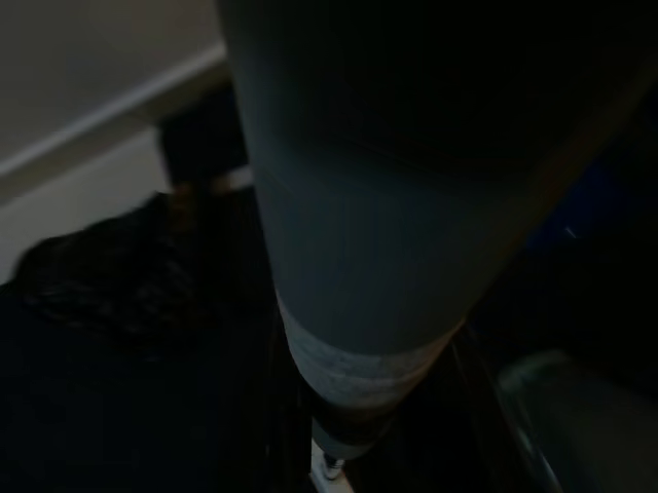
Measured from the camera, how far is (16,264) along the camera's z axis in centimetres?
72.0

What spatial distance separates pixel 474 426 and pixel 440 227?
0.037 m

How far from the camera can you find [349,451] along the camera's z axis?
0.276 ft

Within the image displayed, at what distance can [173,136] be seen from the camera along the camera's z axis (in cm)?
72.9

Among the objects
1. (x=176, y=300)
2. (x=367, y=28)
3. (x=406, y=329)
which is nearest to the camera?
(x=367, y=28)

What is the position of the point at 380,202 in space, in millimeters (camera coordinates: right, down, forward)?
(5, -4, 42)

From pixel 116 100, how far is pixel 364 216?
0.745 metres

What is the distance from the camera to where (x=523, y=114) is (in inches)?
1.40

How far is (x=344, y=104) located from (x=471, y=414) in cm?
5.0

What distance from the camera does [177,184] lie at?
0.719 meters

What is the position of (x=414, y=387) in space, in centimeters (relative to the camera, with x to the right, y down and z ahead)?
(1.4, 2.3, 6.8)

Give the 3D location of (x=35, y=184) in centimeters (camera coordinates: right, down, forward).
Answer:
(-56.5, -11.7, 79.5)

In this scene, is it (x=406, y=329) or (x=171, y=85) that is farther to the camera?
(x=171, y=85)

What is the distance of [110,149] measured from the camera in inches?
30.00

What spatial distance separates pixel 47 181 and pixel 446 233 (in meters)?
0.936

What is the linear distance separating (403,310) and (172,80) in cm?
71.3

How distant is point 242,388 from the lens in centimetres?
6.6

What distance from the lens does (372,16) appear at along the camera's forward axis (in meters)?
0.034

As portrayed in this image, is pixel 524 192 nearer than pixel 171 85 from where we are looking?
Yes

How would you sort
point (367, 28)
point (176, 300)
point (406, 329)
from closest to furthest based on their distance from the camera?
point (367, 28) < point (406, 329) < point (176, 300)

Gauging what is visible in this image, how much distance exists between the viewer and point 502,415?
0.064 m

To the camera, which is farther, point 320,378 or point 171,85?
point 171,85
